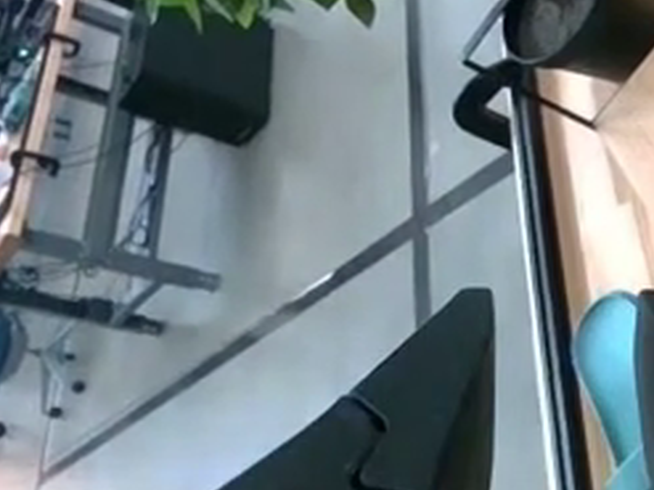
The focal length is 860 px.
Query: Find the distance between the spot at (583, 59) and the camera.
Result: about 25.4 in
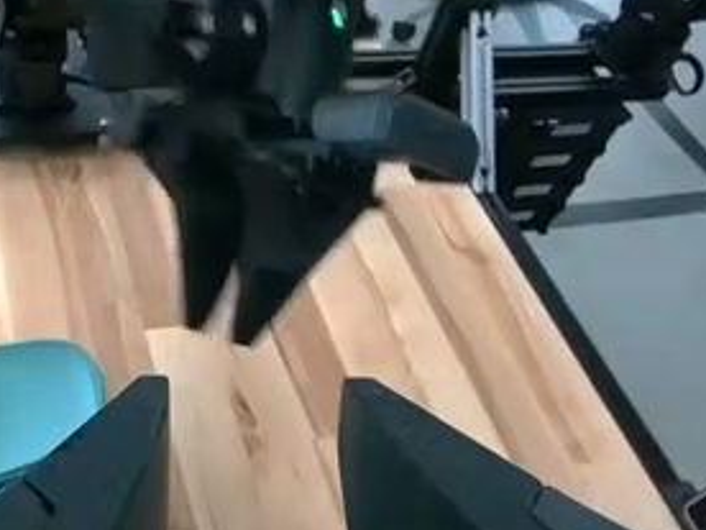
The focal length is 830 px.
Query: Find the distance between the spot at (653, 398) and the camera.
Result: about 75.6 in
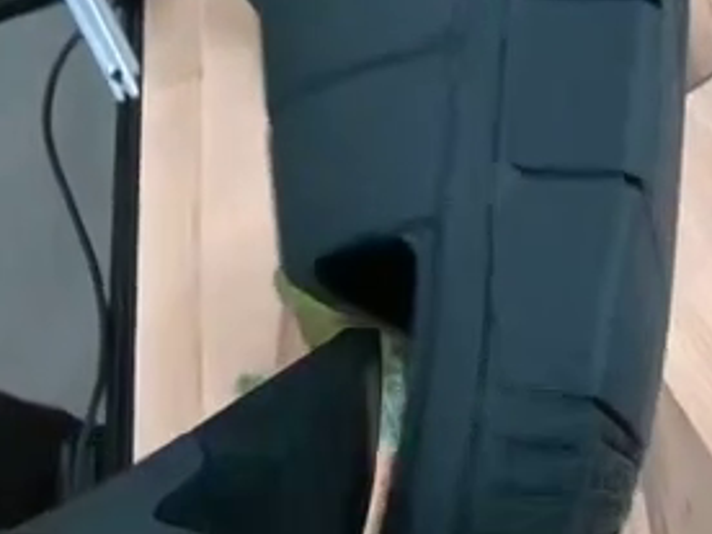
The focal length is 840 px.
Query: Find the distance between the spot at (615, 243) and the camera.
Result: about 3.3 in
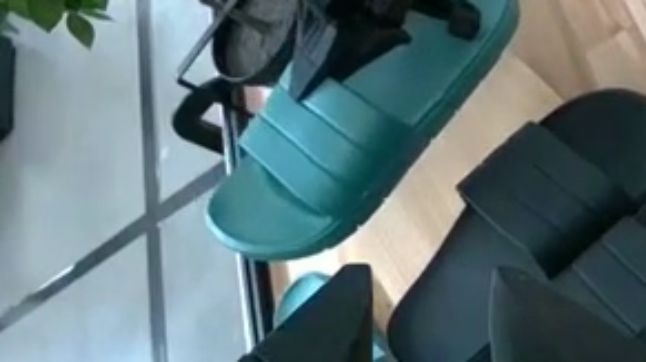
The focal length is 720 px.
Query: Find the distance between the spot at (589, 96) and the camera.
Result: about 17.8 in
